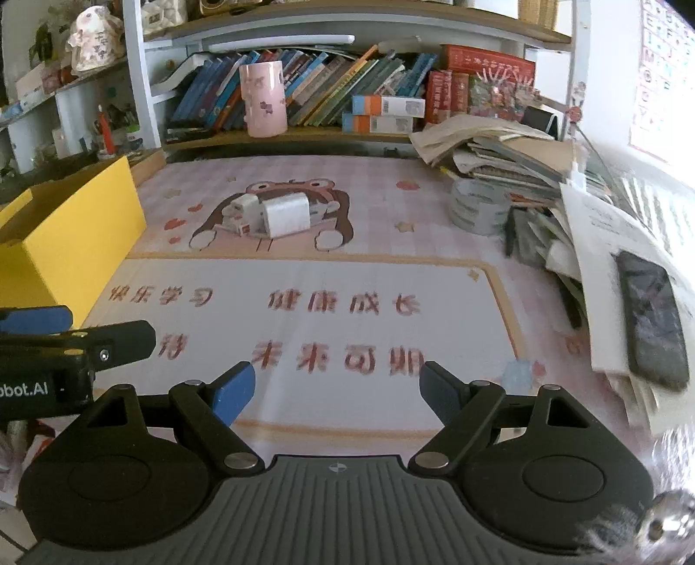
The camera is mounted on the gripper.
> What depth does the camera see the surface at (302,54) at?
It's roughly 562 mm from the lens.
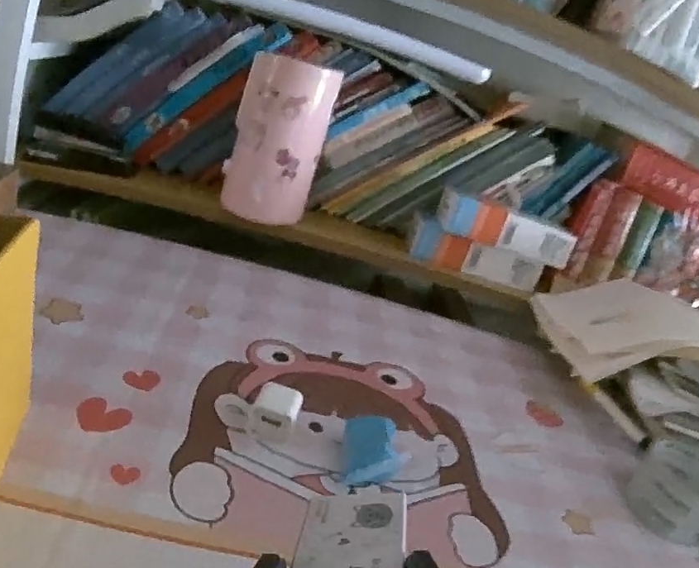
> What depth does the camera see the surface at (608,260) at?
It's roughly 722 mm from the lens.
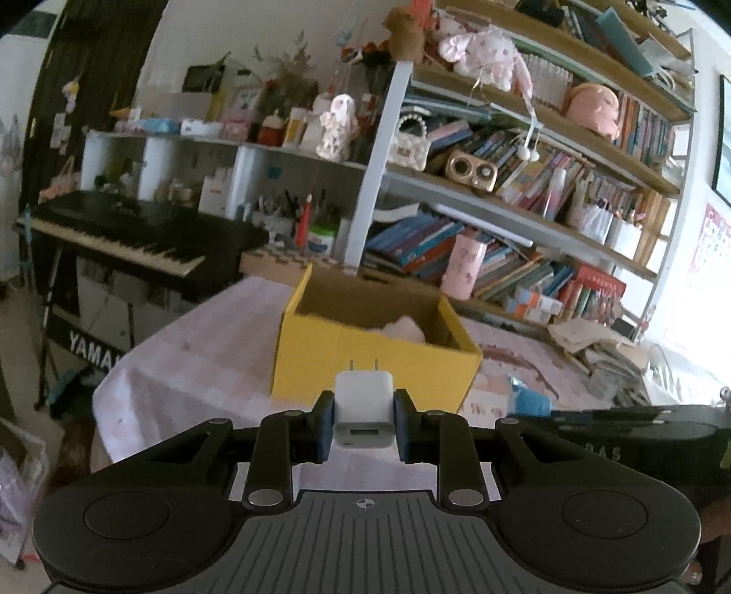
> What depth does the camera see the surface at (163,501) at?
It's roughly 52 mm from the lens.
